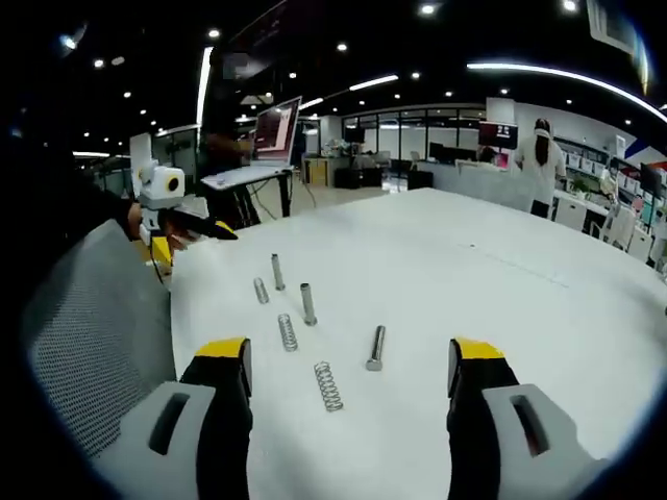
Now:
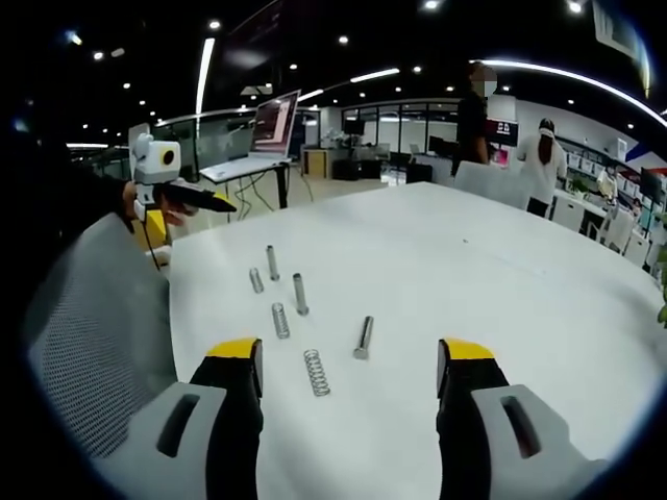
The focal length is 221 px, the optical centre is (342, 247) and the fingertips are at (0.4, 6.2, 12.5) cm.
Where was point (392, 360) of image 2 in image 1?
[405, 369]
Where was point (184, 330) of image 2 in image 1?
[186, 338]
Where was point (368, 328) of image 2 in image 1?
[381, 338]
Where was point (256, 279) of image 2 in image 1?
[261, 289]
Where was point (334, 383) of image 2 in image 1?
[345, 397]
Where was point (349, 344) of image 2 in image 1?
[361, 355]
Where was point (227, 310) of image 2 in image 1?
[231, 321]
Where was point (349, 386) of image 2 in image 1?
[362, 399]
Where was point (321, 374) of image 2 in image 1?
[333, 388]
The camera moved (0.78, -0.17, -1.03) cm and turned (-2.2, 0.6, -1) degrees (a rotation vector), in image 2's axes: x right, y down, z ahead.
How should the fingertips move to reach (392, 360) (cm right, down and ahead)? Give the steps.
Match in image 1: (405, 369)
Lens distortion: too large to triangulate
Estimated depth ≈ 21.3 cm
Right of the camera ≈ 5.4 cm
Down from the camera ≈ 12.4 cm
Offset = (right, down, depth) - fingertips = (5.4, 12.4, 21.3) - (0.4, 6.2, 12.5) = (5.0, 6.2, 8.8) cm
Would closing now pinch that exact spot? no
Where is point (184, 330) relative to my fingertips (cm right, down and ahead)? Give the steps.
Match in image 1: (186, 338)
Lens distortion: too large to triangulate
Estimated depth ≈ 23.4 cm
Right of the camera ≈ -21.9 cm
Down from the camera ≈ 11.7 cm
Offset = (right, down, depth) - fingertips = (-21.9, 11.7, 23.4) - (0.4, 6.2, 12.5) = (-22.3, 5.5, 10.9) cm
Would closing now pinch that exact spot? no
